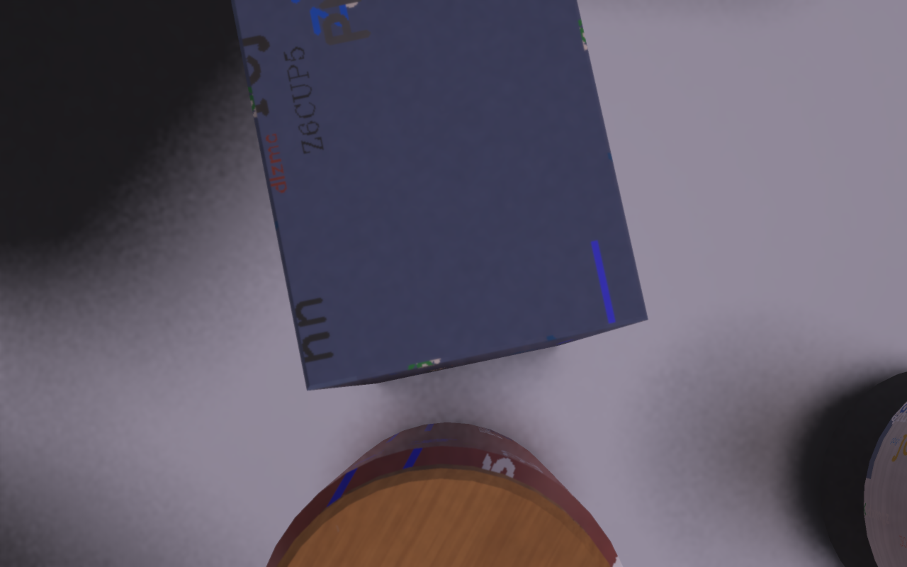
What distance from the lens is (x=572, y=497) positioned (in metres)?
0.242

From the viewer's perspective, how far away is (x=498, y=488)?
8.79 inches

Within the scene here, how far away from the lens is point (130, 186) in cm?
38.0

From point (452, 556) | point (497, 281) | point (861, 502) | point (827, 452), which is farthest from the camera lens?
point (827, 452)

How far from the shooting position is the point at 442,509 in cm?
22.3

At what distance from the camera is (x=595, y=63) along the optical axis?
0.383 meters

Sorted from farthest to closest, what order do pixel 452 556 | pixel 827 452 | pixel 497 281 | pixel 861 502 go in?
pixel 827 452 → pixel 861 502 → pixel 452 556 → pixel 497 281

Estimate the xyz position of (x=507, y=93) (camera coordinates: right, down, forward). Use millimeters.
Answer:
(10, -36, 204)

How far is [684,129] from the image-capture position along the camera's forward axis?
381mm

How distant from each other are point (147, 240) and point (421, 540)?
0.650 feet

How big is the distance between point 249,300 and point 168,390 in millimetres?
42

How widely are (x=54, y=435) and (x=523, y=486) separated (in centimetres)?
21.3

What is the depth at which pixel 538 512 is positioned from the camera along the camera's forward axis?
0.223 meters

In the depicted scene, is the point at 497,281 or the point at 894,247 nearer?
the point at 497,281

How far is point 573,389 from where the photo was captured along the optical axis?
14.68 inches

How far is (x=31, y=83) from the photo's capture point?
1.256 feet

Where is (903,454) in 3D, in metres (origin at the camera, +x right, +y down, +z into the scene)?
(0.131, 0.050, 0.310)

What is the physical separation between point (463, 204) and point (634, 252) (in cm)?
18.6

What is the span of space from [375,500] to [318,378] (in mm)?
38

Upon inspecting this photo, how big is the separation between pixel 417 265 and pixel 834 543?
0.764 ft

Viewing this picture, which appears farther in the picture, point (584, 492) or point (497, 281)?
point (584, 492)

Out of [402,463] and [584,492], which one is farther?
[584,492]

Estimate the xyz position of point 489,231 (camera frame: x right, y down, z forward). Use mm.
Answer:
(7, -10, 201)
